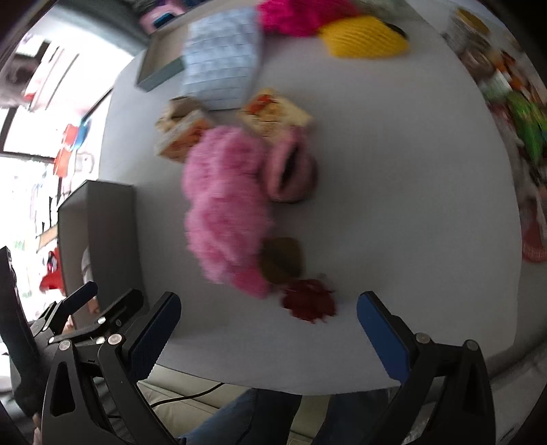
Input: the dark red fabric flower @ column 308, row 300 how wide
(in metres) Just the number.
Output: 0.054
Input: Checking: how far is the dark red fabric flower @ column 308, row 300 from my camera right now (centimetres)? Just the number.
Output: 19.9
